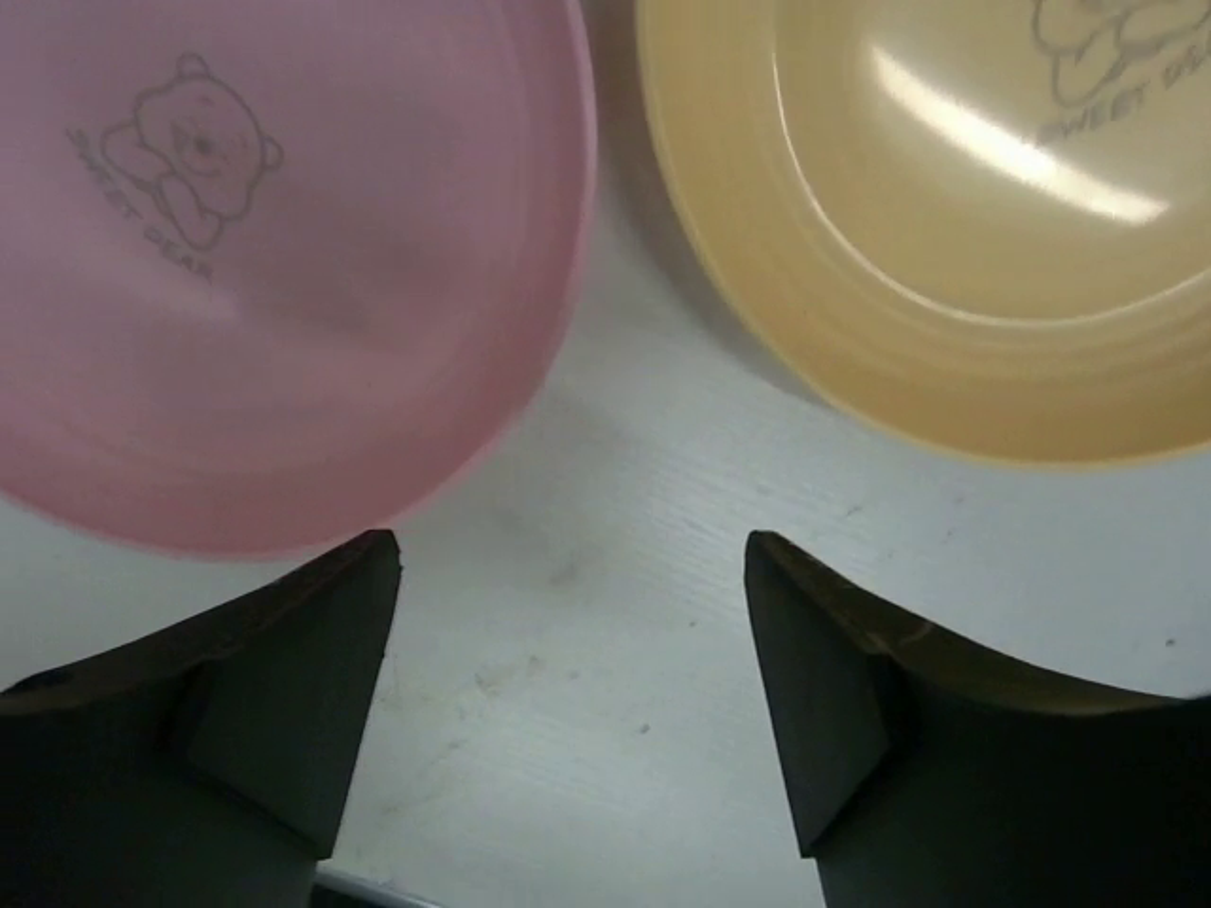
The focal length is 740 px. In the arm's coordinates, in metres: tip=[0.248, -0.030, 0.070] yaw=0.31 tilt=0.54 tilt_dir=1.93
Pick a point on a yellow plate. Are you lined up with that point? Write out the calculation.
Yellow plate: at (943, 199)
Going straight down, the gripper lands at: (594, 451)
Offset right in the picture ≈ 0.083 m
Offset up in the picture ≈ 0.065 m
Picture right, in the arm's axes = (cos(yaw), sin(yaw)) = (cos(0.31), sin(0.31)) = (0.952, 0.305)
Picture up, in the arm's axes = (-sin(yaw), cos(yaw)) = (-0.305, 0.952)
Move = offset right * picture right + offset up * picture up = 0.083 * (0.952, 0.305) + 0.065 * (-0.305, 0.952) = (0.059, 0.087) m
New position = tip + move = (0.248, -0.030) + (0.059, 0.087) = (0.307, 0.057) m
Distance to move = sqrt(0.059^2 + 0.087^2) = 0.105 m
Lined up (within 0.02 m)? 0.105 >= 0.02, so no
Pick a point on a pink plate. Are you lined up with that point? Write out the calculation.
Pink plate: at (296, 218)
Going straight down, the gripper lands at: (594, 451)
Offset right in the picture ≈ -0.073 m
Offset up in the picture ≈ 0.061 m
Picture right, in the arm's axes = (cos(yaw), sin(yaw)) = (cos(0.31), sin(0.31)) = (0.952, 0.305)
Picture up, in the arm's axes = (-sin(yaw), cos(yaw)) = (-0.305, 0.952)
Move = offset right * picture right + offset up * picture up = -0.073 * (0.952, 0.305) + 0.061 * (-0.305, 0.952) = (-0.088, 0.036) m
New position = tip + move = (0.248, -0.030) + (-0.088, 0.036) = (0.160, 0.006) m
Distance to move = sqrt((-0.088)^2 + 0.036^2) = 0.095 m
Lined up (within 0.02 m)? 0.095 >= 0.02, so no
